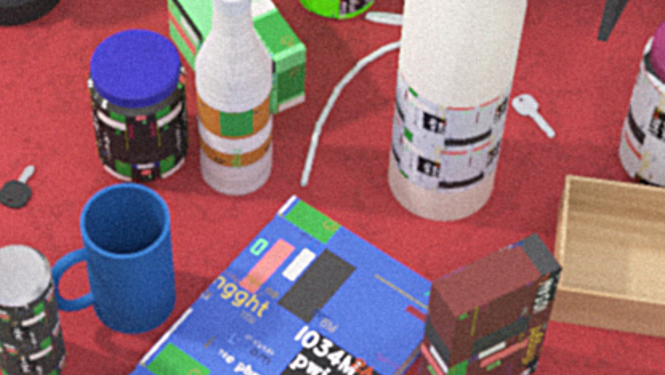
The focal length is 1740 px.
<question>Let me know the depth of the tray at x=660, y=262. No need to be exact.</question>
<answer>1.4 m.</answer>
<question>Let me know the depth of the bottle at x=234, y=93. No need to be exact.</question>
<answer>1.4 m.</answer>
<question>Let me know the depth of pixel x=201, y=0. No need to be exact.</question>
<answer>1.5 m.</answer>
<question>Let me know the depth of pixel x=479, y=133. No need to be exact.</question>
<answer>1.4 m.</answer>
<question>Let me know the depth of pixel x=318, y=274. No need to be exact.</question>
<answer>1.4 m.</answer>
